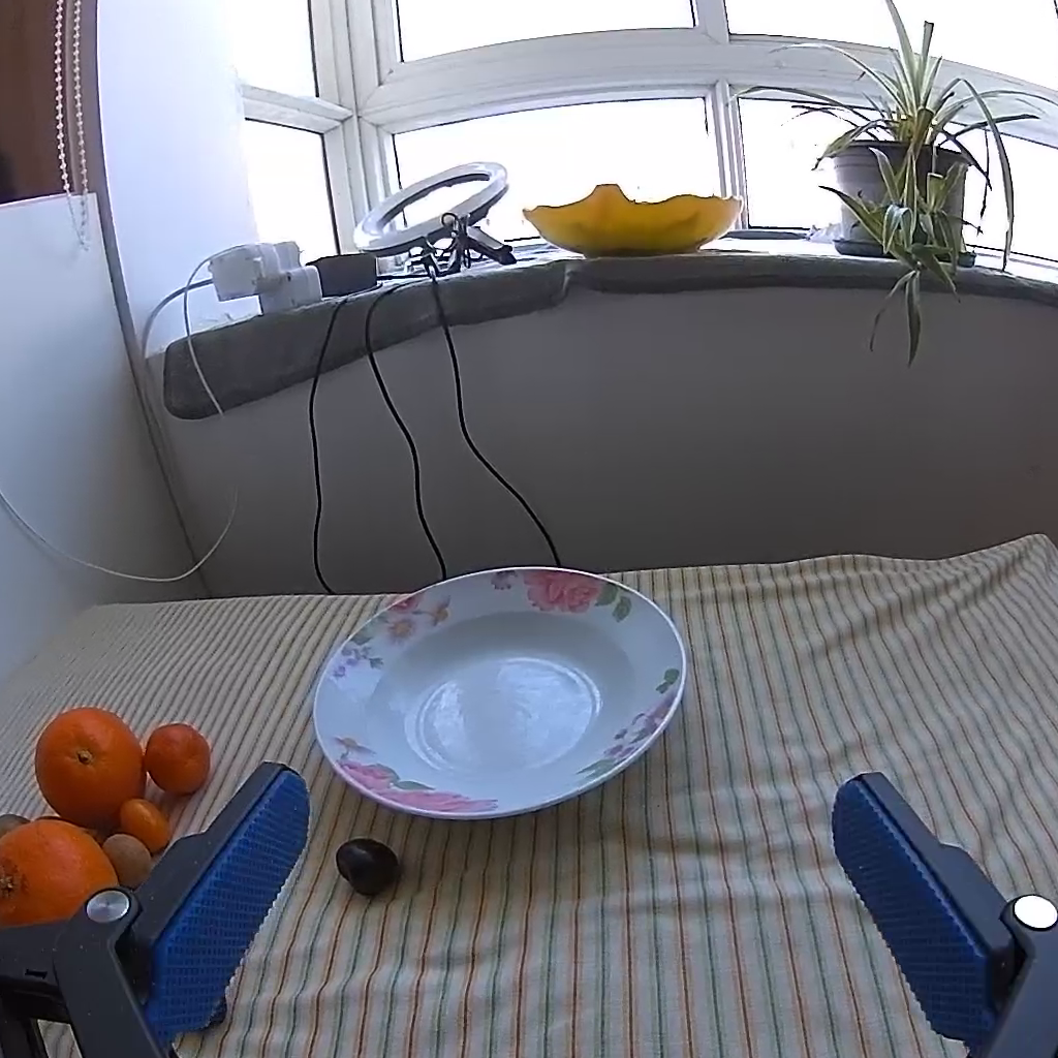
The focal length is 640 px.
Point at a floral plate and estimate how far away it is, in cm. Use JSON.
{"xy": [634, 730], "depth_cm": 26.0}
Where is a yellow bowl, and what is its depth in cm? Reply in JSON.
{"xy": [631, 218], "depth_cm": 42.8}
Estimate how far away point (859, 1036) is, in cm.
15.1
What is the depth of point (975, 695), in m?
0.274
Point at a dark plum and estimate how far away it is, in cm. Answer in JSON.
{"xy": [366, 865], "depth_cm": 22.3}
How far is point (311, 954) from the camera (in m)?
0.200
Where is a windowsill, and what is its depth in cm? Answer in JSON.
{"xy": [458, 311], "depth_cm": 47.6}
